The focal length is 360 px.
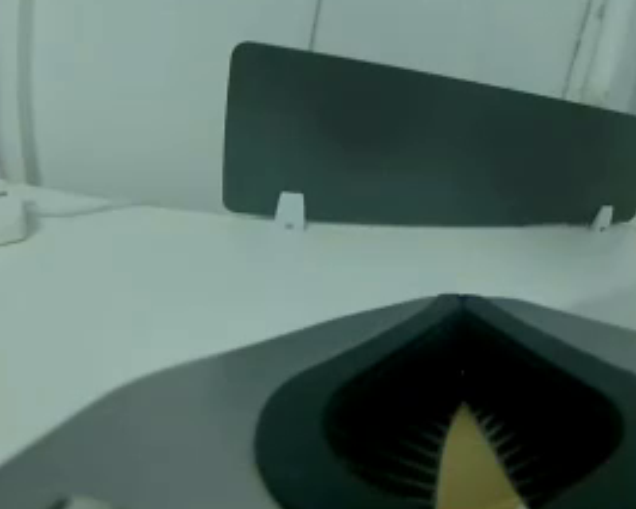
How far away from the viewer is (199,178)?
0.637 meters

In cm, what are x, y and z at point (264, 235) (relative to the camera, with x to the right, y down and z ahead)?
(-7.5, -2.6, 54.3)

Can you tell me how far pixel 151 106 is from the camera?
0.563 m

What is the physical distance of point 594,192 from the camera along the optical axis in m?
0.549

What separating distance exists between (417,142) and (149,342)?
0.399 meters

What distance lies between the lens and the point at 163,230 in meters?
0.526

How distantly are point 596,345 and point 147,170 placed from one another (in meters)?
0.679

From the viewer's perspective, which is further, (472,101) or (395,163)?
(395,163)

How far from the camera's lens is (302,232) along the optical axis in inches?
21.86

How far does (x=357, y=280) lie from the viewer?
0.485 metres

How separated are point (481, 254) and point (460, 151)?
0.168 meters

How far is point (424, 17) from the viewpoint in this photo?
477mm

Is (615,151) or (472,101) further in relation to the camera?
(615,151)

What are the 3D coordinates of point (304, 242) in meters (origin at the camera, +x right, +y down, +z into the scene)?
(-0.018, -0.017, 0.539)

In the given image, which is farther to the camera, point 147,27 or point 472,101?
point 147,27

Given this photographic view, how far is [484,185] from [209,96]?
0.462 m

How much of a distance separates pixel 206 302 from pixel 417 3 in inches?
20.32

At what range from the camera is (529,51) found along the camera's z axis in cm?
50.6

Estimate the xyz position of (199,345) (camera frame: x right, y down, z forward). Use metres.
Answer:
(-0.117, 0.091, 0.391)

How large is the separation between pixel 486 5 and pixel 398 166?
1.080 ft

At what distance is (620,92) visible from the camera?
20.93 inches
